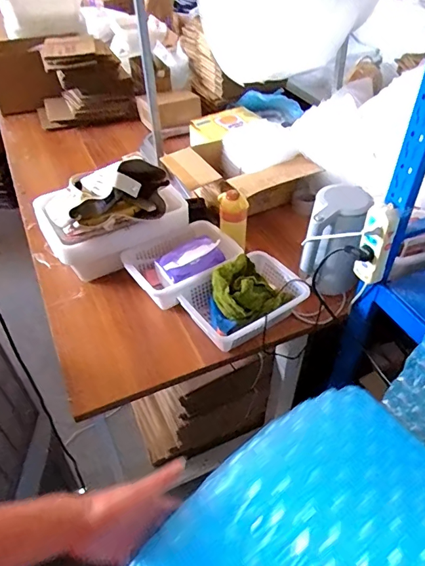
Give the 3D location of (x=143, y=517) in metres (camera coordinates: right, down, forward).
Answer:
(-0.079, 0.272, 0.506)

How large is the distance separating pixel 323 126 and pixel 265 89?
18.69 inches

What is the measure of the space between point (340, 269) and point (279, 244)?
0.377 metres

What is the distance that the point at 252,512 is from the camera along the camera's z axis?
1.623 ft

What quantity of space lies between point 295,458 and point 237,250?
1.965 feet

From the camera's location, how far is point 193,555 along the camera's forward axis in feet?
1.624

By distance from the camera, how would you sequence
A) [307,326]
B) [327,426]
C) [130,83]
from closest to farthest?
[327,426] → [307,326] → [130,83]

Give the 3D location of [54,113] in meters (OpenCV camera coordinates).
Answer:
(-0.705, -0.757, 1.946)

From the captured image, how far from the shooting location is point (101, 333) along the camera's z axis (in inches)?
41.78

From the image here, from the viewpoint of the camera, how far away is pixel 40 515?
46.1 cm

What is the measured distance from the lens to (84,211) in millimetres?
1023

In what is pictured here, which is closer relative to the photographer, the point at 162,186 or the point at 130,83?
the point at 162,186

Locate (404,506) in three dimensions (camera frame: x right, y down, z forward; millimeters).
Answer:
(218, 253, 496)

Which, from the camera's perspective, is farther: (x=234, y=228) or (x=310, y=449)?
(x=234, y=228)

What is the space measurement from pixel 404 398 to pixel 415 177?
1.372ft

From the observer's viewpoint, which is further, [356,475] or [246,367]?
[246,367]

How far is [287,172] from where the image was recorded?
1205 mm

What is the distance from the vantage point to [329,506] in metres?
0.486

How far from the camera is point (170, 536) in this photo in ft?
1.681

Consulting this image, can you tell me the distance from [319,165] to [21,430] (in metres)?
1.058

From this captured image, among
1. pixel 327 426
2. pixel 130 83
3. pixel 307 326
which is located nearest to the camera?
pixel 327 426

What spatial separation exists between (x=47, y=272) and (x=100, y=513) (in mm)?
831

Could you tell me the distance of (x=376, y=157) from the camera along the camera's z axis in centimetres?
126.7
